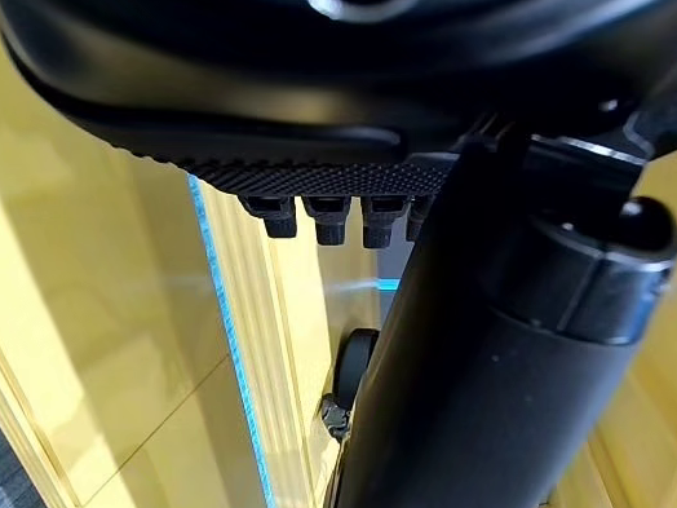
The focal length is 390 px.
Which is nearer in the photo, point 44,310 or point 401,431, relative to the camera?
point 401,431

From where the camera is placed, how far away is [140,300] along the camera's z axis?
69.7cm

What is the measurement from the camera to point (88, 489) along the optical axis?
62.4cm

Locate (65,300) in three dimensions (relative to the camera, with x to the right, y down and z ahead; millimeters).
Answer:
(-392, 68, 585)

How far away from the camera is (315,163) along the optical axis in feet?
0.24

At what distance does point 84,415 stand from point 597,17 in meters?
0.76

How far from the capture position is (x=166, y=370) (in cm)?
75.0

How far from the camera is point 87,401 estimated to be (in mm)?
618

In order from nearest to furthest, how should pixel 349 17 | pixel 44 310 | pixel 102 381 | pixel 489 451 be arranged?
pixel 349 17 < pixel 489 451 < pixel 44 310 < pixel 102 381

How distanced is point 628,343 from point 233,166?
0.241 feet

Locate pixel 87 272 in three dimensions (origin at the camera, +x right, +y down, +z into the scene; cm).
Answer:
(-37.7, 2.8, 61.2)

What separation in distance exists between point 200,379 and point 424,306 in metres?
0.87

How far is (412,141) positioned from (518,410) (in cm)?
4.6

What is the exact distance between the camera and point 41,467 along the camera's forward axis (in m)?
0.57

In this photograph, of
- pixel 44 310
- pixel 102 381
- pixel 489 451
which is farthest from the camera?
pixel 102 381

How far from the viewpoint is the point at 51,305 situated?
0.57 m

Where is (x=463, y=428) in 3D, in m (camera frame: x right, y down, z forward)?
(0.021, 0.030, 0.064)

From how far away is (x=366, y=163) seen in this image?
0.234 ft

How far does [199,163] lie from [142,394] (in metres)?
0.76

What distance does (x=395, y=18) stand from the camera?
0.04 m

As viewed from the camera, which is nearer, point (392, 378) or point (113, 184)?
point (392, 378)

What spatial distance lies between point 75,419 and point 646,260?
74.9 cm

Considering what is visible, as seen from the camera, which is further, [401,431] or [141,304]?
[141,304]
